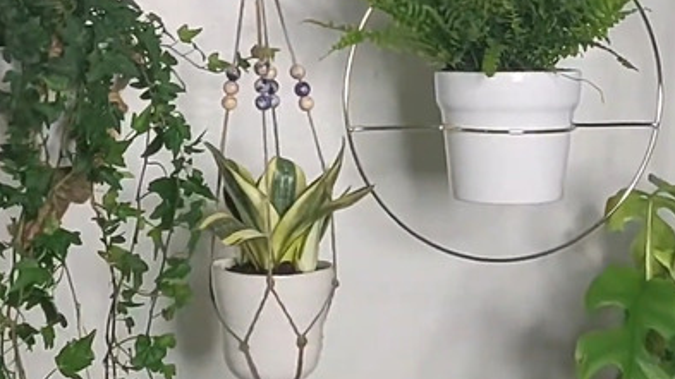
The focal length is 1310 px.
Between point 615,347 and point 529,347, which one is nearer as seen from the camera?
point 615,347

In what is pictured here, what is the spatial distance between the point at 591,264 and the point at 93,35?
2.04 feet

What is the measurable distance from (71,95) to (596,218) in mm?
615

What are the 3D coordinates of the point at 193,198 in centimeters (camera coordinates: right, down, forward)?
(-14, 1, 128)

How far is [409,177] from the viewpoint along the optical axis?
4.57 ft

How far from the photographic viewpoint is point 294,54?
4.50 feet

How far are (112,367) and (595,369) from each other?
0.46 meters

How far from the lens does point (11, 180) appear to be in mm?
1309

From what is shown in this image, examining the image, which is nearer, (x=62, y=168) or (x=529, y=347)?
(x=62, y=168)

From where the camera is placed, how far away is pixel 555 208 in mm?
1422

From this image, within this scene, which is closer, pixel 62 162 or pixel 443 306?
pixel 62 162

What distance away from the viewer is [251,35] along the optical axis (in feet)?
4.45

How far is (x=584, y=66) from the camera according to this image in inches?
55.6

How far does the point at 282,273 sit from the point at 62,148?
0.23 meters

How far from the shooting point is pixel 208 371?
137cm

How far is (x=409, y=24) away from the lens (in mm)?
1216

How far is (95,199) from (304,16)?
30 centimetres

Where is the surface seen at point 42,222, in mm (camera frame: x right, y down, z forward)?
(-257, 28, 1139)

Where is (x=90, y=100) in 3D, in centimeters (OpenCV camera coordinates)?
(-21, -8, 111)

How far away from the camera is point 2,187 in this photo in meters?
1.10

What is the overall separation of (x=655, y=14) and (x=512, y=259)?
0.33m
